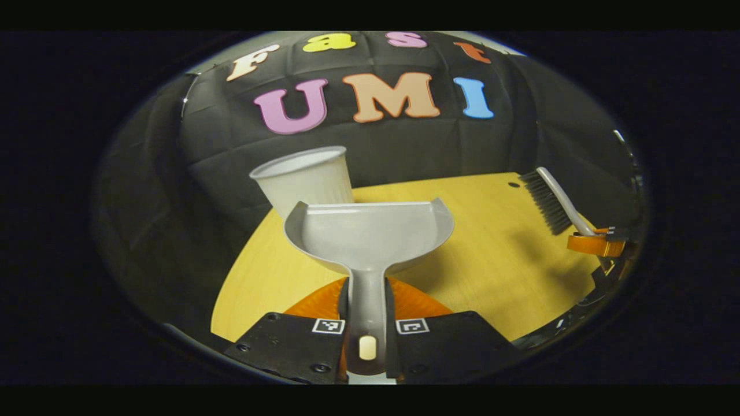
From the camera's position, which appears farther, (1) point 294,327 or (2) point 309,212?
(2) point 309,212

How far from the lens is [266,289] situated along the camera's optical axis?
1.102 ft

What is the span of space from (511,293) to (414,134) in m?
0.73

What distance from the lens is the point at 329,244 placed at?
20.3 cm

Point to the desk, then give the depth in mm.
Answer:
(497, 265), 304 mm

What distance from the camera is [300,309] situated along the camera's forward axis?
0.276ft

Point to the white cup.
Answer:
[306, 179]

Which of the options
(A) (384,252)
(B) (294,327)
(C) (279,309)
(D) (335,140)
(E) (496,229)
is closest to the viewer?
(B) (294,327)

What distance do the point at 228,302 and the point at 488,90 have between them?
1289 mm

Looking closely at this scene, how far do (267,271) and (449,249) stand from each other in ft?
1.46

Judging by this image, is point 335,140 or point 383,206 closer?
point 383,206

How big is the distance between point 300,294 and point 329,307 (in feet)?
0.95

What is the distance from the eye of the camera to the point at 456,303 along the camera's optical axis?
0.25 metres

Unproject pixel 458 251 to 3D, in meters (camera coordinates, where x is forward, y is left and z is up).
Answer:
(0.372, -0.200, -0.103)

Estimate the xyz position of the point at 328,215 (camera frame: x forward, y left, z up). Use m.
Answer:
(0.236, 0.053, -0.007)

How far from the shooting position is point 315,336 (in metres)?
0.06

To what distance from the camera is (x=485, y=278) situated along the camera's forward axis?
0.930ft

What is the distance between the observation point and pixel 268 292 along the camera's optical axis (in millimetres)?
326

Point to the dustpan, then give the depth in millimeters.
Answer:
[370,234], 213 millimeters

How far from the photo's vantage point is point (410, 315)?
0.08 m
